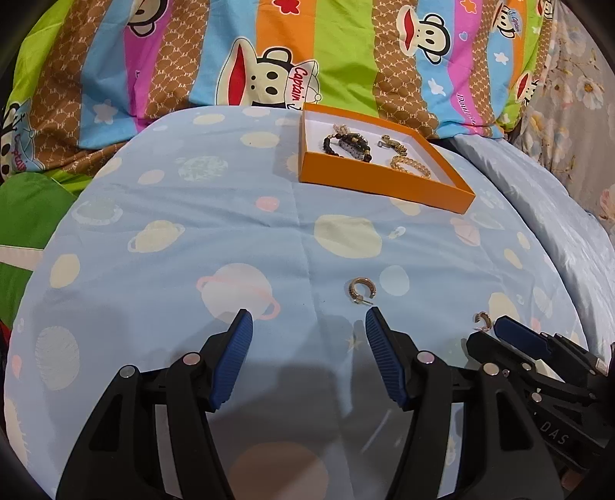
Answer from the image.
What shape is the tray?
rectangular
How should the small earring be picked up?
gently, with a precise pinch
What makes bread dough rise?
yeast
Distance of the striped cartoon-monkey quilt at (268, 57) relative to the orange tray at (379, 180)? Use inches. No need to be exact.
around 15 inches
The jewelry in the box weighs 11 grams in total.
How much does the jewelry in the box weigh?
11 grams
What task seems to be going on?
Small pieces of jewelry are being sorted into a box.
